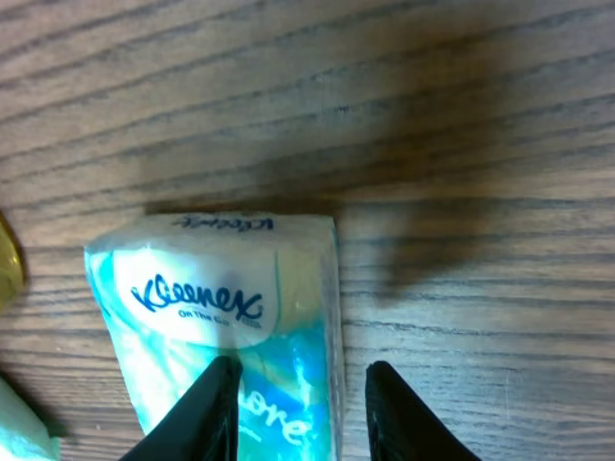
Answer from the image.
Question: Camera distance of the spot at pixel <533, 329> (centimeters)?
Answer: 10.3

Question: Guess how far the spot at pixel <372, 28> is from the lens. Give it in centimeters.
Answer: 8.3

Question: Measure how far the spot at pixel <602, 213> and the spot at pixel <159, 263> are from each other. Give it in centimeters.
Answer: 9.6

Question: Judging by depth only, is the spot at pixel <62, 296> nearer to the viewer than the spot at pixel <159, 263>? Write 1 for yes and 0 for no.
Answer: 0

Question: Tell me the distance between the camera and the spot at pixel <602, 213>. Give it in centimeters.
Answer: 8.8

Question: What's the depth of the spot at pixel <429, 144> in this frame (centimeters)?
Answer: 9.0

